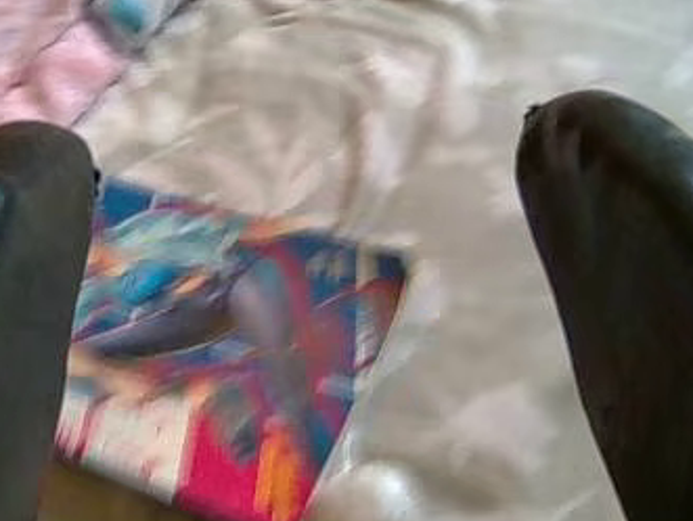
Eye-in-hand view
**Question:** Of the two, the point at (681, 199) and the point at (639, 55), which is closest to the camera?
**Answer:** point at (681, 199)

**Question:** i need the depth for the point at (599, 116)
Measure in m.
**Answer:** 0.085

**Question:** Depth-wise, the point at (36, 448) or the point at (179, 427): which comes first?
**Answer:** point at (36, 448)

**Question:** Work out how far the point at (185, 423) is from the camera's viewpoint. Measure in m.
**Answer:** 0.374

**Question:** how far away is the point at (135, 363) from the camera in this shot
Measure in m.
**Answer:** 0.393

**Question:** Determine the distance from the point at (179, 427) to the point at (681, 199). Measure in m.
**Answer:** 0.331

